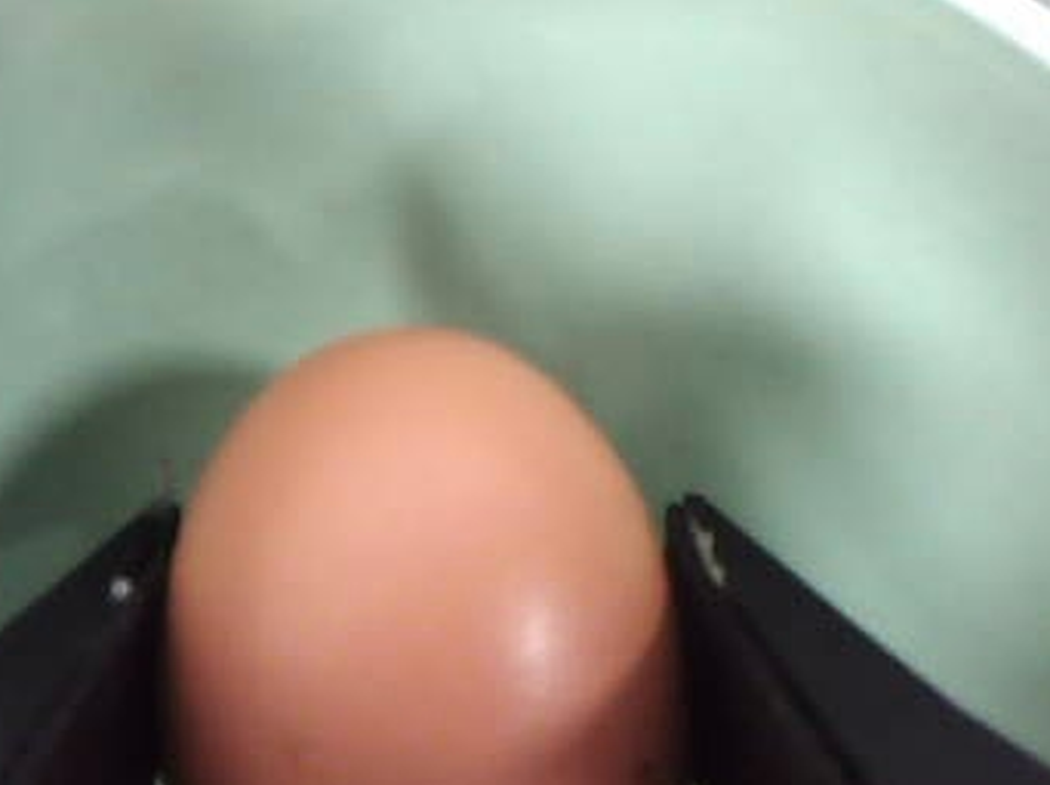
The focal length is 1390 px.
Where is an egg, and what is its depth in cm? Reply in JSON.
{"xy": [429, 718], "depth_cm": 9.7}
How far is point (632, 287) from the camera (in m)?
0.138
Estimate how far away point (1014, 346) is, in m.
0.115
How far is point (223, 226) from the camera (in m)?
0.133
